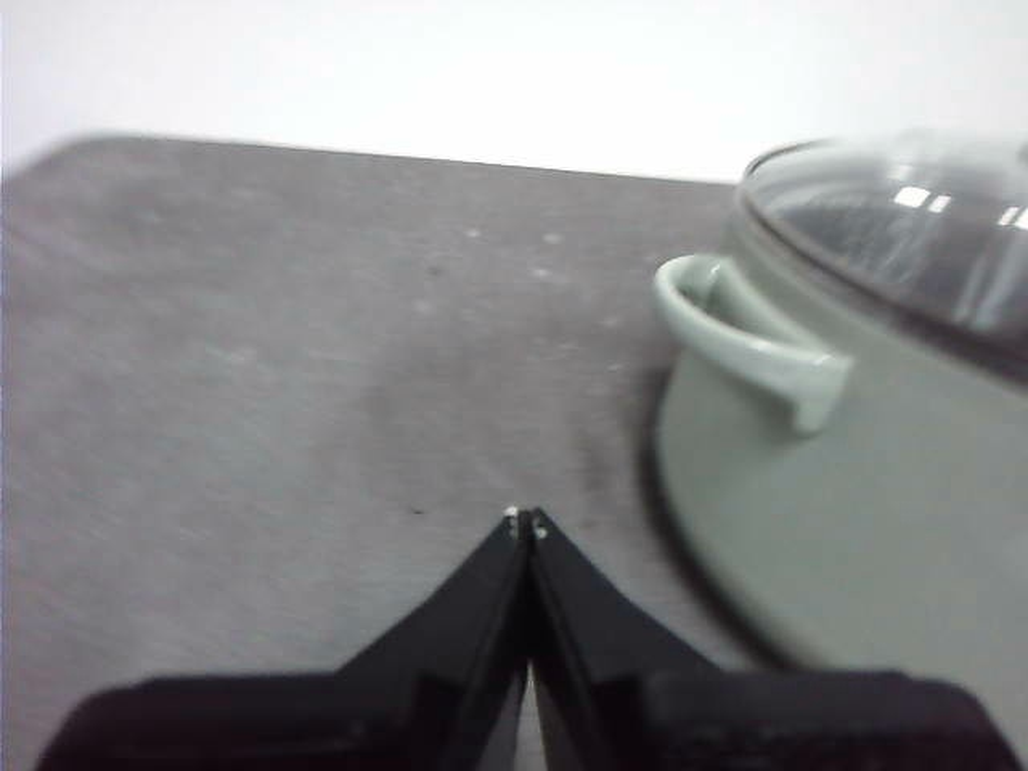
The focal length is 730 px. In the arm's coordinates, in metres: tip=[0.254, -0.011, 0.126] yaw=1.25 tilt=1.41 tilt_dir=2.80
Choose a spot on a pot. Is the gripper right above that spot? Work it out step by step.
Pot: pixel (844, 421)
Spot straight below the gripper: below the picture
Gap right in the picture ≈ 0.090 m
Gap up in the picture ≈ 0.071 m
Picture right, in the arm's axes = (cos(yaw), sin(yaw)) = (cos(1.25), sin(1.25)) = (0.315, 0.949)
Picture up, in the arm's axes = (-sin(yaw), cos(yaw)) = (-0.949, 0.315)
Move = gap right × picture right + gap up × picture up = 0.090 × (0.315, 0.949) + 0.071 × (-0.949, 0.315) = (-0.039, 0.108) m
Goal = tip + move = (0.254, -0.011) + (-0.039, 0.108) = (0.215, 0.097) m
Distance to move = √((-0.039)² + 0.108²) = 0.115 m
Lined up (within 0.02 m)? 0.115 ≥ 0.02, so no
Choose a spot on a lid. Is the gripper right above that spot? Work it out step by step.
Lid: pixel (916, 216)
Spot straight below the gripper: below the picture
Gap right in the picture ≈ 0.175 m
Gap up in the picture ≈ 0.227 m
Picture right, in the arm's axes = (cos(yaw), sin(yaw)) = (cos(1.25), sin(1.25)) = (0.315, 0.949)
Picture up, in the arm's axes = (-sin(yaw), cos(yaw)) = (-0.949, 0.315)
Move = gap right × picture right + gap up × picture up = 0.175 × (0.315, 0.949) + 0.227 × (-0.949, 0.315) = (-0.160, 0.238) m
Goal = tip + move = (0.254, -0.011) + (-0.160, 0.238) = (0.094, 0.227) m
Distance to move = √((-0.160)² + 0.238²) = 0.287 m
Lined up (within 0.02 m)? 0.287 ≥ 0.02, so no
